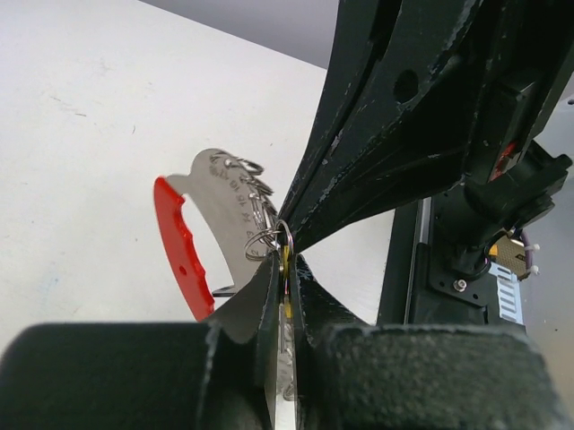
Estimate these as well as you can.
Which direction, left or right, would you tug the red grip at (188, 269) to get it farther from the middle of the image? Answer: Left.
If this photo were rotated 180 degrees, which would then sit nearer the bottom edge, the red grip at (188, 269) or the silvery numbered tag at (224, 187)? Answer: The silvery numbered tag.
